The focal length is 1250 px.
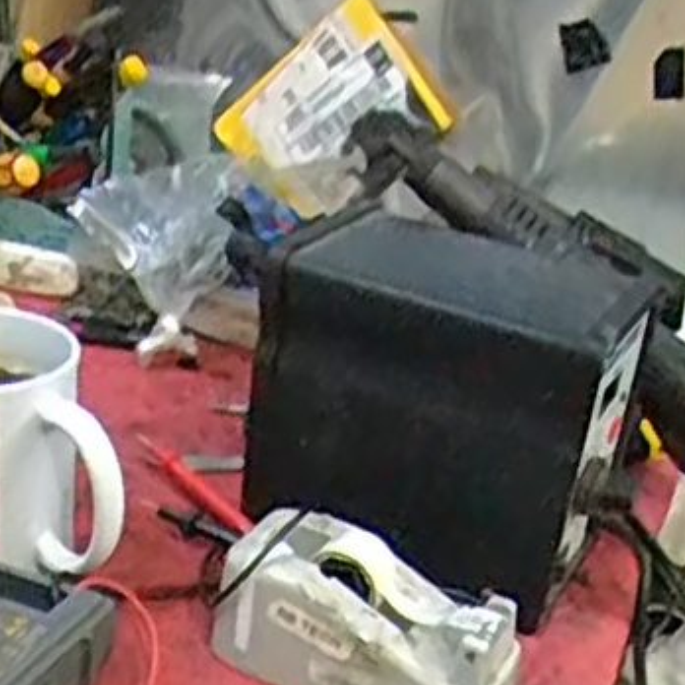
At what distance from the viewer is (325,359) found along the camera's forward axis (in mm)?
549

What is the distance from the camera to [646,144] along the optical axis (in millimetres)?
808

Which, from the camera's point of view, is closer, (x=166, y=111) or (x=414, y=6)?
(x=414, y=6)

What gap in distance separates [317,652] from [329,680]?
1.2cm

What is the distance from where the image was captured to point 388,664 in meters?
0.459

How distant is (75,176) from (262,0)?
0.774 feet

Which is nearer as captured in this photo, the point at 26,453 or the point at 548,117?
the point at 26,453

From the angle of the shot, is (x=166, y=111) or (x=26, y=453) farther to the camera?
(x=166, y=111)

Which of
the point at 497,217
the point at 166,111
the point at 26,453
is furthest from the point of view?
the point at 166,111

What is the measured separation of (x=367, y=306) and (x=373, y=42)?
1.127 feet

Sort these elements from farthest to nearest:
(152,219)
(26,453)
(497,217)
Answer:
(152,219) > (497,217) > (26,453)

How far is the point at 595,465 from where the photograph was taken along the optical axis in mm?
533

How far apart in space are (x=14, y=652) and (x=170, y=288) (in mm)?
333

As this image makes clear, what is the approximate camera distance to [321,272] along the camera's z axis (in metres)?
0.528

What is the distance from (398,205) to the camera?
61.0 cm

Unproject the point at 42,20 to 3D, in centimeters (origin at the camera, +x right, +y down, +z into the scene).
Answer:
(-22.8, -24.3, 97.5)

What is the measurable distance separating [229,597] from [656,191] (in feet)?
1.418

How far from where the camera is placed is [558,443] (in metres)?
0.509

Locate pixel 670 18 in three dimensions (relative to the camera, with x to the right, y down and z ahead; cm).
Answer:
(19.8, -19.5, 78.0)

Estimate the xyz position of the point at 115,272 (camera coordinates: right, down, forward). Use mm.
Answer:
(-139, -42, 769)

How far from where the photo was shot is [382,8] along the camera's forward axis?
799 mm

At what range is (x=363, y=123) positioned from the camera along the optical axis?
821 millimetres

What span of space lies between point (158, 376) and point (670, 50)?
0.353m
